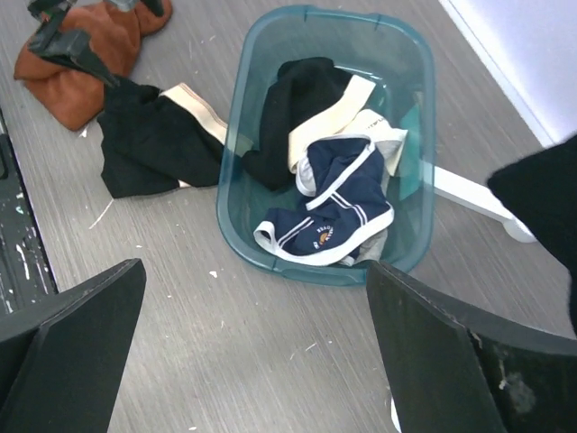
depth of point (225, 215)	440mm
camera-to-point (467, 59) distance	632mm
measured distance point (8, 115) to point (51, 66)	99mm
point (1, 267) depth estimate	479mm
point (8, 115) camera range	540mm
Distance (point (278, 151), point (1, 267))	390mm
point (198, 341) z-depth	478mm
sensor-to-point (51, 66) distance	530mm
